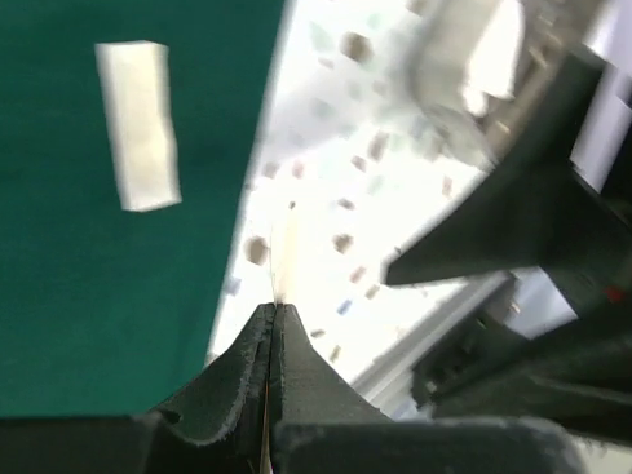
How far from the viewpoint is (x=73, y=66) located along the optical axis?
0.592 feet

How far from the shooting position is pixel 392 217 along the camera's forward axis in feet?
1.249

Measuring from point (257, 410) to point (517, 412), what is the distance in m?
0.130

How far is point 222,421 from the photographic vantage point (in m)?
0.069

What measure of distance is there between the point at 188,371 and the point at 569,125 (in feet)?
0.733

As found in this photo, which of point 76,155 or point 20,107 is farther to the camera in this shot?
point 76,155

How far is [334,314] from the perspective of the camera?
0.372m

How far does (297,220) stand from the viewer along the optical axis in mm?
301

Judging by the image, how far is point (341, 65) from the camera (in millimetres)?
283

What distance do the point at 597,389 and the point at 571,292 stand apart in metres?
0.062

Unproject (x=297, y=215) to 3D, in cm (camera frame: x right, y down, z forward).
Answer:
(-1.1, -1.3, 29.4)

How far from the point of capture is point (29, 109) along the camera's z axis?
175mm

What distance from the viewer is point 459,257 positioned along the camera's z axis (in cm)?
22.3

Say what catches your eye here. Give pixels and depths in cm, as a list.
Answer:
- thin white strip (281, 258): 30.1 cm
- cloth (12, 168): 17.8 cm

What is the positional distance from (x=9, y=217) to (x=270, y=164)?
130 mm

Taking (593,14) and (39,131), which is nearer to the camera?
(39,131)

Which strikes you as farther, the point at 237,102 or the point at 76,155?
the point at 237,102

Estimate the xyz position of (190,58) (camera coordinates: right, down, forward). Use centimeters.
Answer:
(-5.4, -7.7, 21.3)
